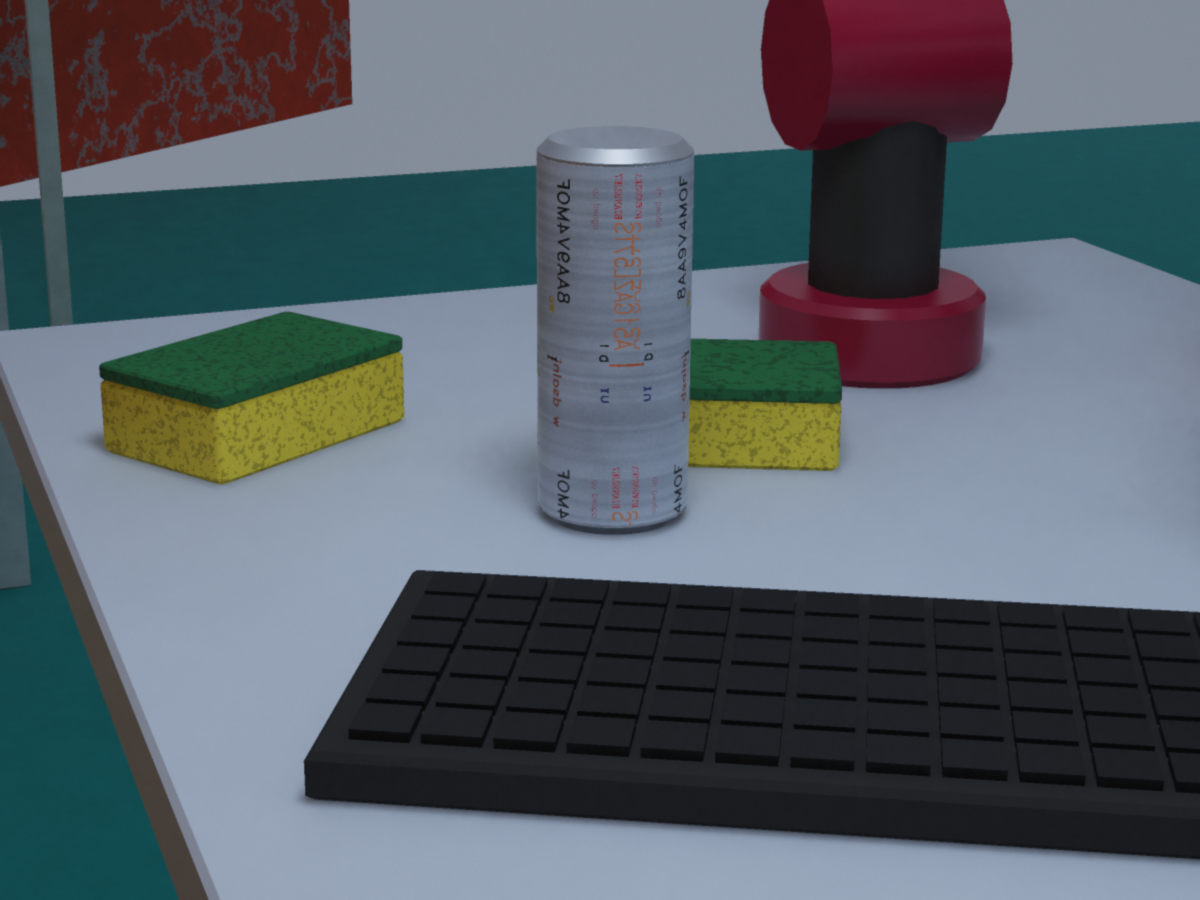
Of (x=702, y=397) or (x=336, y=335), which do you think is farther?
(x=336, y=335)

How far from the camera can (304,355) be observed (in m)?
0.81

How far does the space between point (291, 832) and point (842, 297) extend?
1.466 ft

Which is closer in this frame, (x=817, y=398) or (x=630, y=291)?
(x=630, y=291)

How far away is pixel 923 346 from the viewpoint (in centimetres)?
88.5

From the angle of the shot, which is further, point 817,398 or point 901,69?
point 901,69

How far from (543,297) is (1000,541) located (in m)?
0.18

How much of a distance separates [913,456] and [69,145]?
4.72 metres

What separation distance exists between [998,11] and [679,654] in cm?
39.7

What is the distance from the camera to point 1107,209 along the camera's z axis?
15.981ft

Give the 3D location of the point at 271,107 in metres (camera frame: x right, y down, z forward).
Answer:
(-0.928, -0.968, 5.919)

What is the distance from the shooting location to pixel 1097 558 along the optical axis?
70.5 centimetres

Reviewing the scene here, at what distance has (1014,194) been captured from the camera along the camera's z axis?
16.505ft

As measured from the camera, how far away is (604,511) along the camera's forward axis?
0.72 metres

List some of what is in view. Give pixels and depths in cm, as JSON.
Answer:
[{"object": "can", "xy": [613, 326], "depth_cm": 69.6}]

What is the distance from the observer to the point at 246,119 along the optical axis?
5830mm

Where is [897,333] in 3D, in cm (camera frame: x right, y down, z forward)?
(12.5, -4.9, 88.1)

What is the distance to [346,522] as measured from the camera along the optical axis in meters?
0.73
